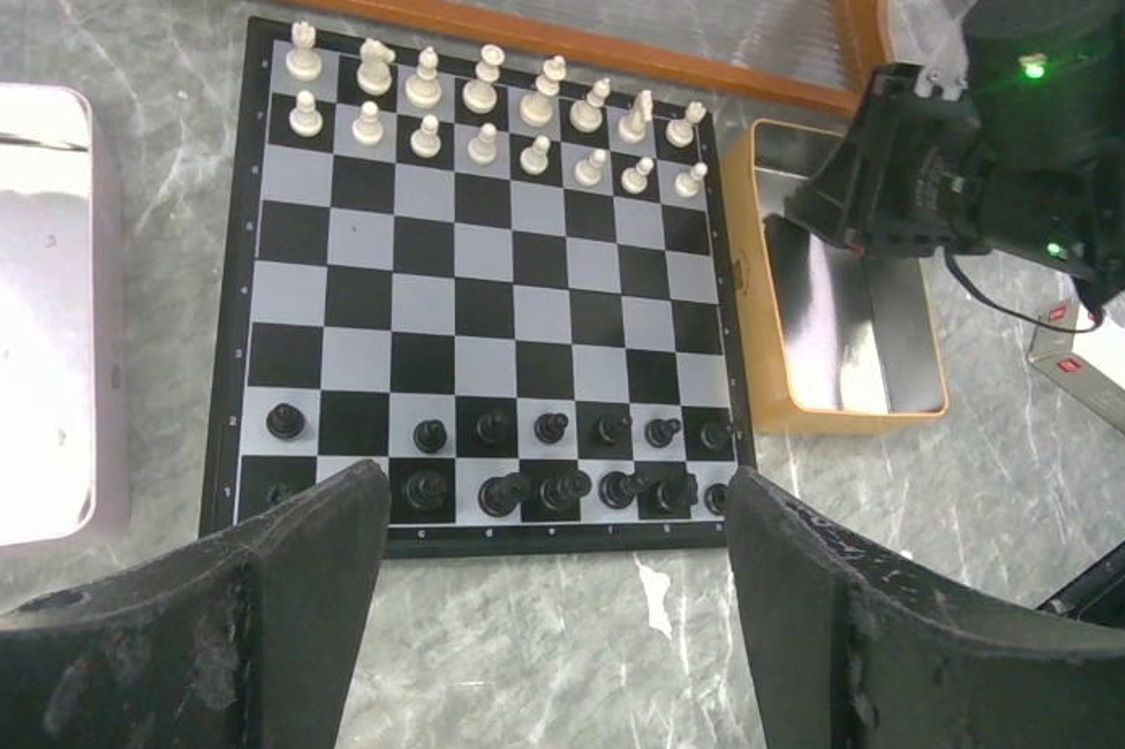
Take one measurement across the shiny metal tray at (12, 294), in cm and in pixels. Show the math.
True span ~ 19.3 cm
Edge pixels: (12, 84), (12, 545)
Span in the image = 545 - 84 = 461 px
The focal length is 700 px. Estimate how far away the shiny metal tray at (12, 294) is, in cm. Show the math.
Depth = focal length * true span / span in the image = 700 * 19.3 / 461 = 29.3 cm
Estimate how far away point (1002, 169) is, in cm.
31.2
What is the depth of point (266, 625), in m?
0.09
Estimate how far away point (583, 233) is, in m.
0.40
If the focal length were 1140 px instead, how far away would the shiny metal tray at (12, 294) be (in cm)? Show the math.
Depth = focal length * true span / span in the image = 1140 * 19.3 / 461 = 47.7 cm
